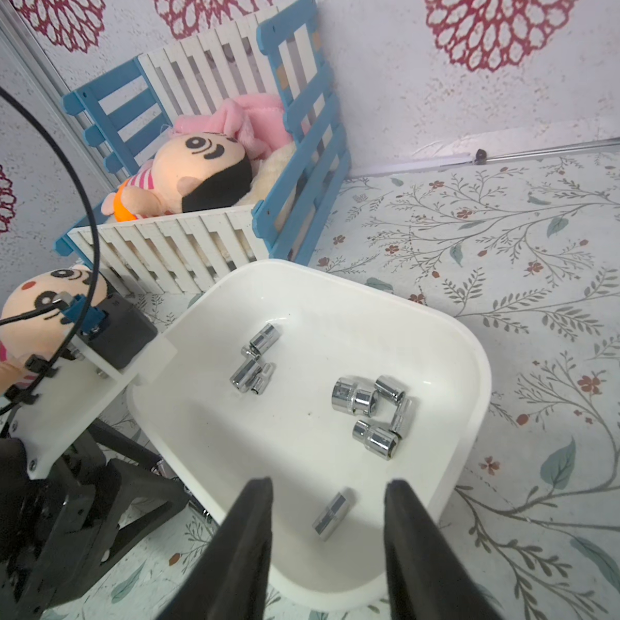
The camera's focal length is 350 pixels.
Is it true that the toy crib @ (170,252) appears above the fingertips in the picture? yes
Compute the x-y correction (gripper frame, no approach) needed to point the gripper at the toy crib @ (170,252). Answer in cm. left: 18.4 cm; down: 4.3 cm
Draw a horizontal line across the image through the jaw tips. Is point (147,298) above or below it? above
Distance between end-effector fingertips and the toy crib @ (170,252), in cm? 37.5 cm
